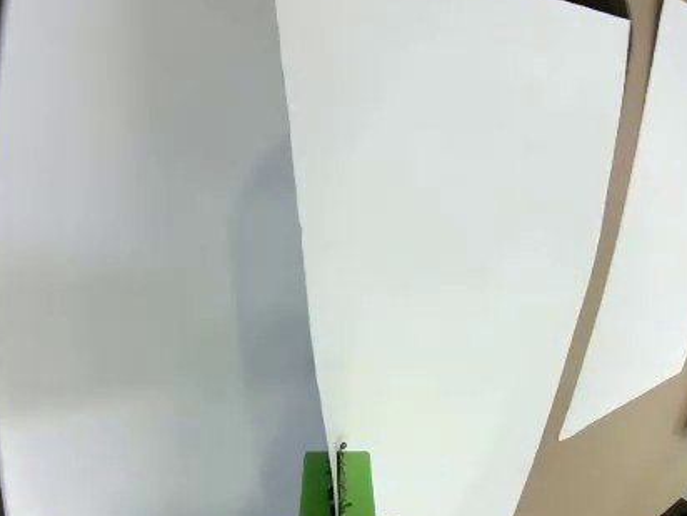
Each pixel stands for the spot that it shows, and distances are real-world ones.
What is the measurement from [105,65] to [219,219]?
59mm

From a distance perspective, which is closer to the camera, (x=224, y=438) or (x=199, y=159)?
(x=199, y=159)

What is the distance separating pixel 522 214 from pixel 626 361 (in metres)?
0.24

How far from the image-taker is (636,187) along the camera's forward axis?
13.13 inches

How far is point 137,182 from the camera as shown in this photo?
0.535 ft

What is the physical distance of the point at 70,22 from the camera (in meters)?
0.14

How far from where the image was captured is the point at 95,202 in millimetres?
158

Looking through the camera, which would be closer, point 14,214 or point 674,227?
point 14,214

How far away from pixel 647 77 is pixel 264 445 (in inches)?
11.08

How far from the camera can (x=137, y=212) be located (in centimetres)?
16.6

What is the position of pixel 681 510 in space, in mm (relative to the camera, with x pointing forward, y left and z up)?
(2445, -1681, -1191)

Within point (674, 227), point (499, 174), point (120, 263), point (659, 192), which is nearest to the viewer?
point (120, 263)

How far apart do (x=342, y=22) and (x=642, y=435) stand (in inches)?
19.74

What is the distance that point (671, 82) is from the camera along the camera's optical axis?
32.1 centimetres

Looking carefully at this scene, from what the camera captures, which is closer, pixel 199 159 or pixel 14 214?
pixel 14 214

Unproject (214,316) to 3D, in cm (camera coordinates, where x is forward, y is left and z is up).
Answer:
(19.4, 4.2, -1.9)

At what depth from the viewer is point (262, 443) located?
226 mm

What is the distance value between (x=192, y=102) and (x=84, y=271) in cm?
5.8

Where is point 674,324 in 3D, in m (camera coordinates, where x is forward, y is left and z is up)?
(0.450, -0.278, -0.051)

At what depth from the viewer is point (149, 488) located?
20.2 cm

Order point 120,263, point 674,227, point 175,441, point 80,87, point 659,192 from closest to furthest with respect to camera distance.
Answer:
point 80,87 → point 120,263 → point 175,441 → point 659,192 → point 674,227

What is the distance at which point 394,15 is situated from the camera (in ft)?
0.59

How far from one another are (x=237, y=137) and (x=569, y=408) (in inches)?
12.16
